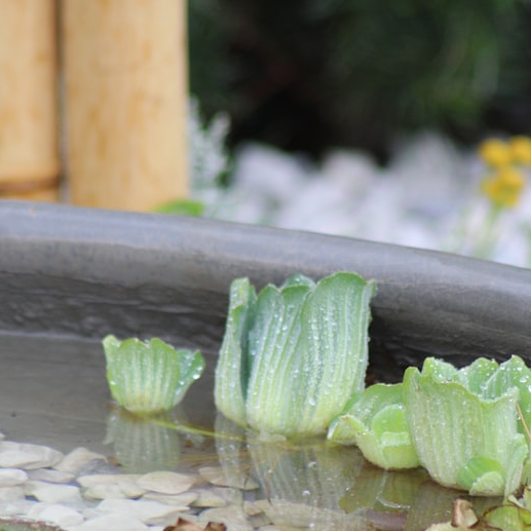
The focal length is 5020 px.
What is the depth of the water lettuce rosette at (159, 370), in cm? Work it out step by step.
Opposite edges: (105, 369), (204, 369)
Real size ≈ 5.1 cm
Apparent size = 204 - 105 = 99 px
Depth = focal length · real size / apparent size = 5020 · 5.1 / 99 = 258.6 cm
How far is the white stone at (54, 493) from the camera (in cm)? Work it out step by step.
Opposite edges: (27, 493), (82, 498)
Real size ≈ 2.7 cm
Apparent size = √((82 - 27)² + (498 - 493)²) = 55 px
Depth = focal length · real size / apparent size = 5020 · 2.7 / 55 = 246.4 cm
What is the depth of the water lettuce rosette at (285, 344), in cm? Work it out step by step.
Opposite edges: (295, 276), (295, 436)
Real size ≈ 8.2 cm
Apparent size = 436 - 276 = 160 px
Depth = focal length · real size / apparent size = 5020 · 8.2 / 160 = 257.3 cm
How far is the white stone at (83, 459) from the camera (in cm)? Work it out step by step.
Opposite edges: (55, 468), (105, 458)
Real size ≈ 2.6 cm
Apparent size = √((105 - 55)² + (468 - 458)²) = 51 px
Depth = focal length · real size / apparent size = 5020 · 2.6 / 51 = 255.9 cm
